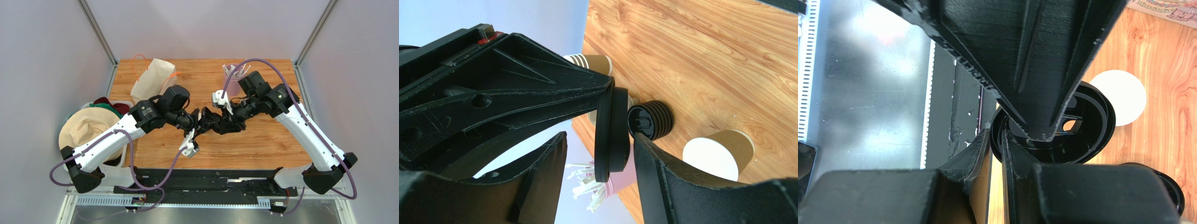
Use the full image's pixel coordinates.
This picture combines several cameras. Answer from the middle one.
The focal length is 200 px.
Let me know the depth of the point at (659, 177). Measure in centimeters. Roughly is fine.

About 9 cm.

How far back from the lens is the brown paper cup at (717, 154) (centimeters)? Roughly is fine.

About 30 cm.

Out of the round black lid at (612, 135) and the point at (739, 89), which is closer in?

The round black lid at (612, 135).

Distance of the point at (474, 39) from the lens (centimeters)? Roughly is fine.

About 14 cm.

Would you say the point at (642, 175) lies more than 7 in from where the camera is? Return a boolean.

False

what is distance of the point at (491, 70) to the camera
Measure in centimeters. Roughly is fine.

About 13 cm.

